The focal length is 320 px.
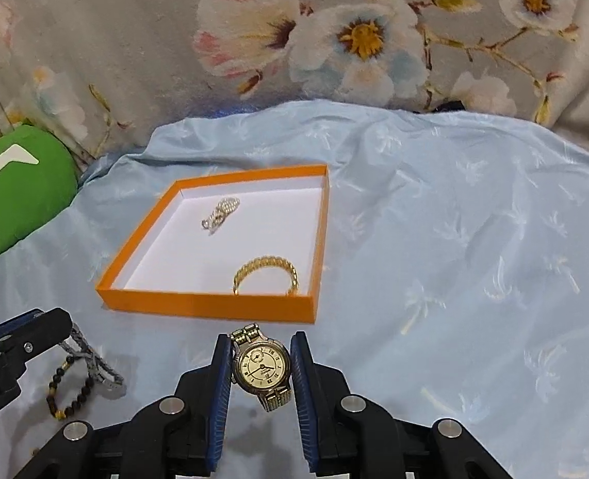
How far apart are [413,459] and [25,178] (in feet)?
2.337

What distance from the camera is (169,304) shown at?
0.815 feet

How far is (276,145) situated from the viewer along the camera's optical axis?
17.19 inches

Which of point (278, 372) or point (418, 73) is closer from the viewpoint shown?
point (278, 372)

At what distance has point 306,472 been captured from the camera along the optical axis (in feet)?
0.485

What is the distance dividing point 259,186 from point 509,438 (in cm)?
37.1

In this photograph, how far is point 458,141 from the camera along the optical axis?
15.31 inches

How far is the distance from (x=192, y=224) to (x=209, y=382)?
1.020 feet

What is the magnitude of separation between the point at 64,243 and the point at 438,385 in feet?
1.638

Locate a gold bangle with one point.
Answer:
(266, 273)

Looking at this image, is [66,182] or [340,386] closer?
[340,386]

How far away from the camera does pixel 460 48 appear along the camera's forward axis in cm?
38.7

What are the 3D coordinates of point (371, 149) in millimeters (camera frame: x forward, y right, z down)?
(396, 100, -117)

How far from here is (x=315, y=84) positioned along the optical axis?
478 millimetres

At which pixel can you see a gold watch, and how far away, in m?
(261,367), 0.109 m

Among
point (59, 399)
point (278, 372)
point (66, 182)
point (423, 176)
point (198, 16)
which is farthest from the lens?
point (66, 182)

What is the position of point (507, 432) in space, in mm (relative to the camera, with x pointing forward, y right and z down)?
(141, 139, 115)

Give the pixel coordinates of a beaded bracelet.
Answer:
(74, 392)

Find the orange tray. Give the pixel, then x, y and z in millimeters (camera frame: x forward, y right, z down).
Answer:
(208, 305), at (241, -67, 51)

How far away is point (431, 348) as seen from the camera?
0.202 m

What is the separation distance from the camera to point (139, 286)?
299 mm
